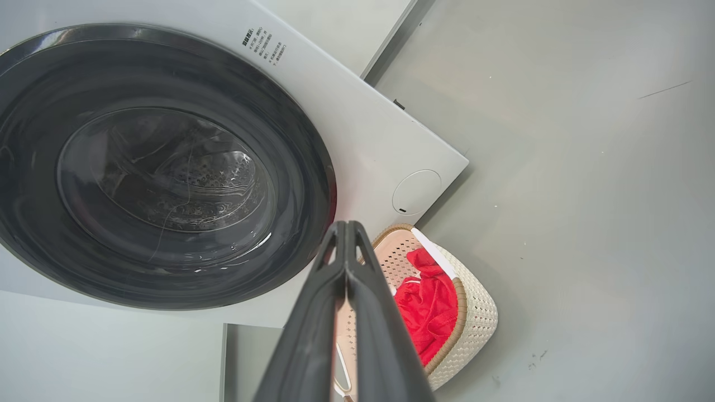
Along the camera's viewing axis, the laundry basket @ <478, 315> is 38 centimeters out.
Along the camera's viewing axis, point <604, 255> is 37 centimeters out.
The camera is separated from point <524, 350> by 41 centimeters.
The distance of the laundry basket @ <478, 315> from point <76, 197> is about 60 centimeters.
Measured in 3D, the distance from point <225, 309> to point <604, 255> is 70 centimeters.
